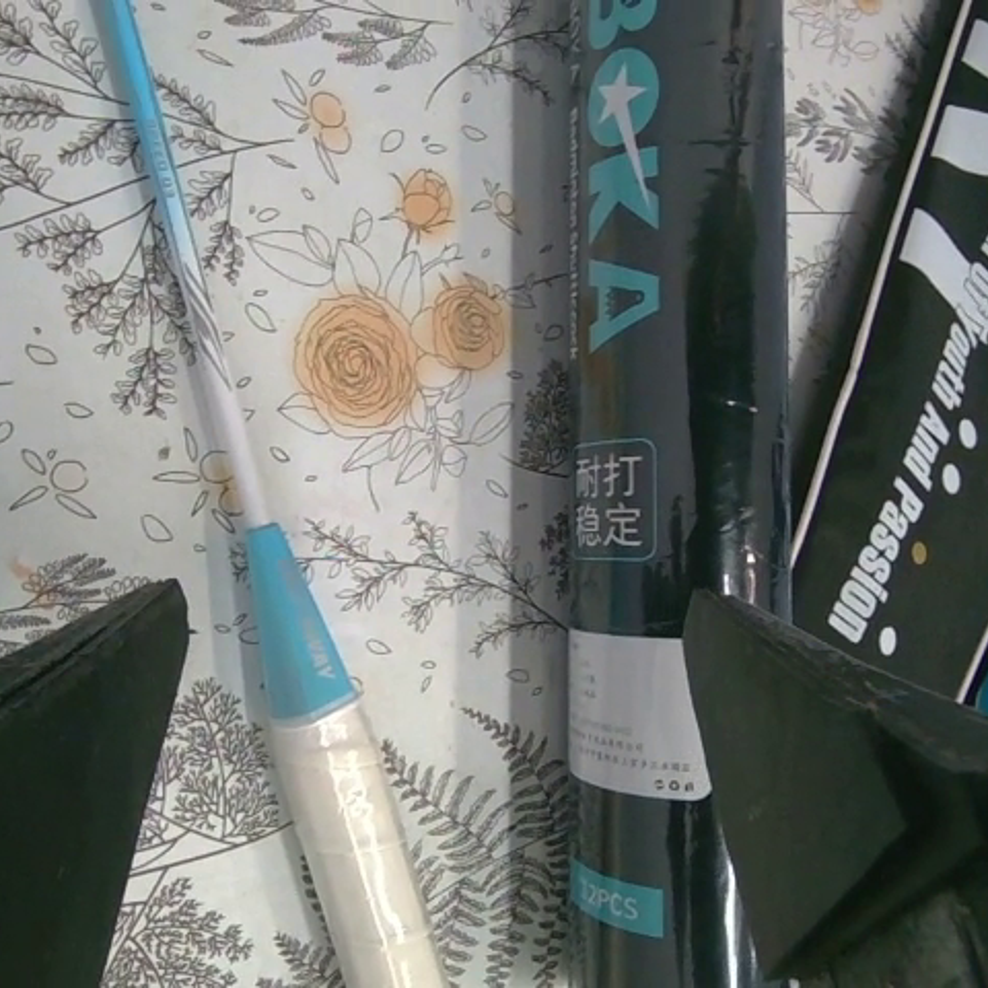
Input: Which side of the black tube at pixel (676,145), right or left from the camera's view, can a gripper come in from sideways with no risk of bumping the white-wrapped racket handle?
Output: right
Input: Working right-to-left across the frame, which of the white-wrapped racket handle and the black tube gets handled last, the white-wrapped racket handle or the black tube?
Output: the white-wrapped racket handle
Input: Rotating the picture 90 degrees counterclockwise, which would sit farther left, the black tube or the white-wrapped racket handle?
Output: the black tube
